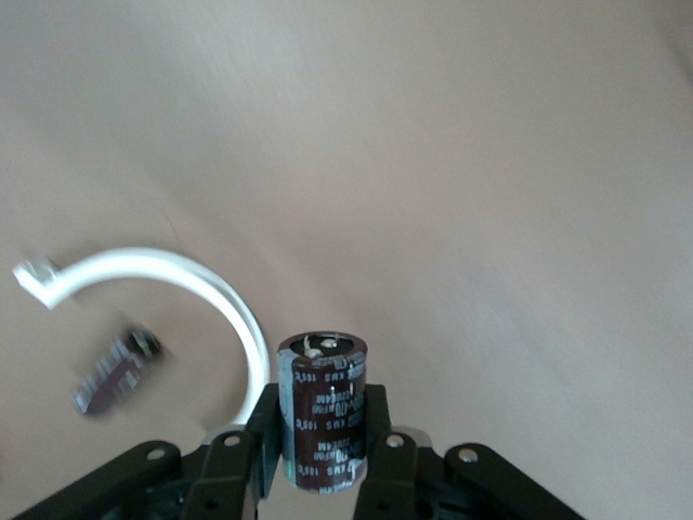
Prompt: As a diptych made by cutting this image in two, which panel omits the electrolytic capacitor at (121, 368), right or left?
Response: Right

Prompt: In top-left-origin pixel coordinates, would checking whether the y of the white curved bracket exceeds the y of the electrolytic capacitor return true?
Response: No

